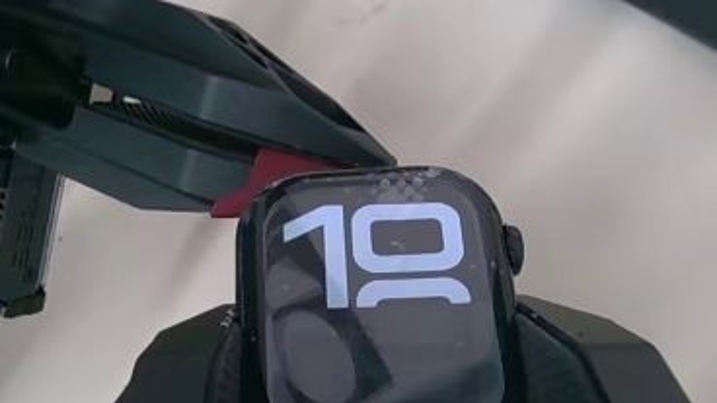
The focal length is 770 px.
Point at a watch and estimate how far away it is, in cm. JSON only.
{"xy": [378, 320], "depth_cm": 9.3}
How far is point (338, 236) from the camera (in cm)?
9.7
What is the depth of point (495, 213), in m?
0.100
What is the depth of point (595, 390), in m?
0.070
